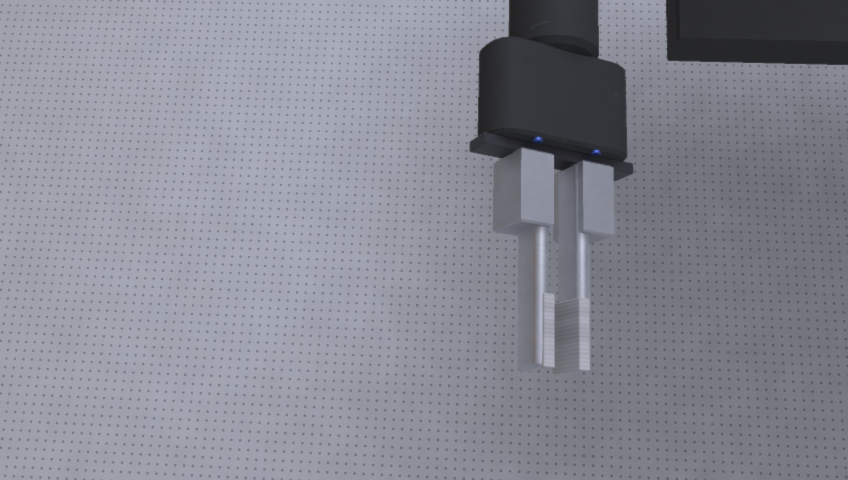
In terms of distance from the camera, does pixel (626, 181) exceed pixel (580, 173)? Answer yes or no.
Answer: Yes
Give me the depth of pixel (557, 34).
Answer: 45.1 cm
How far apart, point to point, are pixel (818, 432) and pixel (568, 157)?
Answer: 80.2 cm
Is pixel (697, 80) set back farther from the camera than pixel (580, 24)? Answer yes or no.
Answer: Yes
